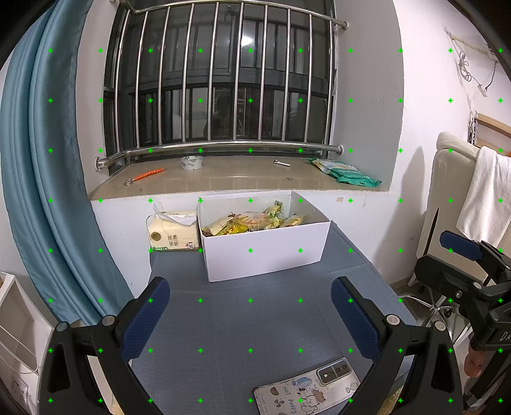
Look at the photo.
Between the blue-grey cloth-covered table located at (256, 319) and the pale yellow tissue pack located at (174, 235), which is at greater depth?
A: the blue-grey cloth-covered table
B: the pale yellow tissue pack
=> B
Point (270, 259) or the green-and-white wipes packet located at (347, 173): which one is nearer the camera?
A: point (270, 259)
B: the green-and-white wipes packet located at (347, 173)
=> A
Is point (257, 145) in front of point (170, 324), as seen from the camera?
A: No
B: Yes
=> A
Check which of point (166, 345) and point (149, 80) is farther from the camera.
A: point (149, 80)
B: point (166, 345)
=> A
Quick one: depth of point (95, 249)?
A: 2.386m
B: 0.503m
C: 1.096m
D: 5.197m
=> B
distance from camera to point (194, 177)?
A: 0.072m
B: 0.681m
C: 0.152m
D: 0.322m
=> B
